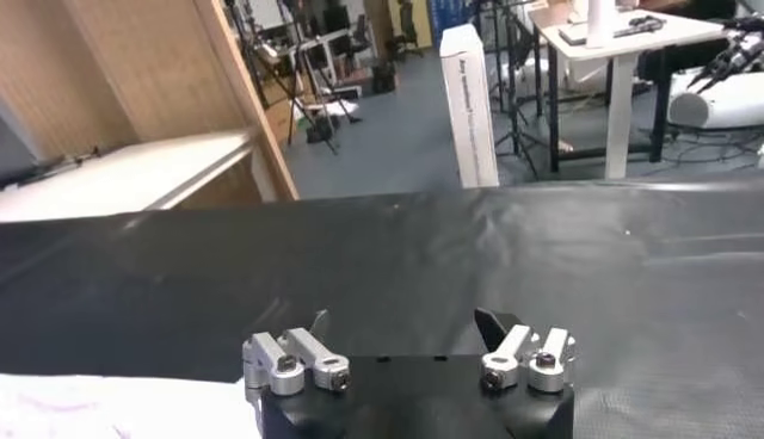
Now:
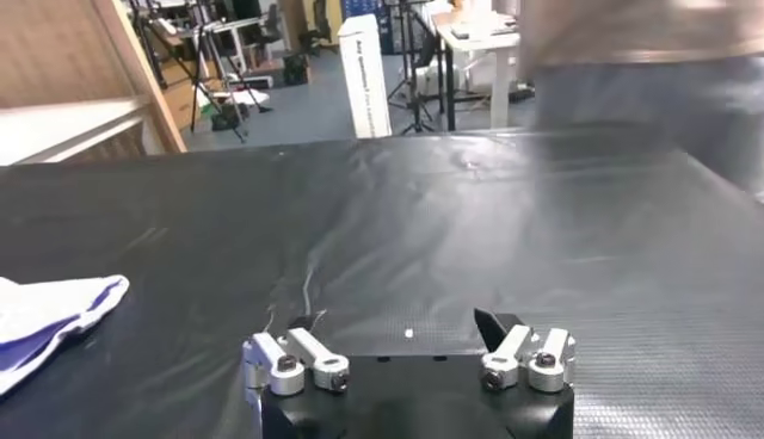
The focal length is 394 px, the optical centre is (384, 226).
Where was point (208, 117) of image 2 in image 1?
[303, 130]
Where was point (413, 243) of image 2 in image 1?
[580, 357]
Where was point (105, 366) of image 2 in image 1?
out of view
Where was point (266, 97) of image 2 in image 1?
[356, 107]
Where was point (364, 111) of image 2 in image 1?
[467, 132]
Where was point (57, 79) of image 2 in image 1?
[182, 113]
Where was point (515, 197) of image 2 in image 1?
[709, 290]
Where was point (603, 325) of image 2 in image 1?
out of view
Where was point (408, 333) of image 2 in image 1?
out of view
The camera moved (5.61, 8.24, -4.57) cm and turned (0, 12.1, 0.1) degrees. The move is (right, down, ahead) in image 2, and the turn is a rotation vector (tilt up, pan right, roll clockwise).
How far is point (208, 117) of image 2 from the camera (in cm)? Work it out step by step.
Same point in image 1: (303, 130)
Lens distortion: small
With the camera's turn undone = (303, 130) rotated by (0, -12.1, -0.1) degrees = (211, 124)
Shift in y = 124 − 117 = 7 px, too small to triangulate
Depth ≈ 395.3 cm
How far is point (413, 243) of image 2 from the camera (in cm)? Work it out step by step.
Same point in image 1: (580, 357)
Lens distortion: small
With the camera's turn undone = (580, 357) rotated by (0, -12.1, -0.1) degrees = (485, 347)
Shift in y = 347 − 243 = 104 px
Pixels from centre = 347 − 226 = 121 px
Depth = (focal length × move down − pixels from centre × move ahead) / shift = (394 × 8.24 − 121 × (-4.57)) / 104 = (3246.56 − (-552.97)) / 104 = 3799.53 / 104 = 36.5 cm
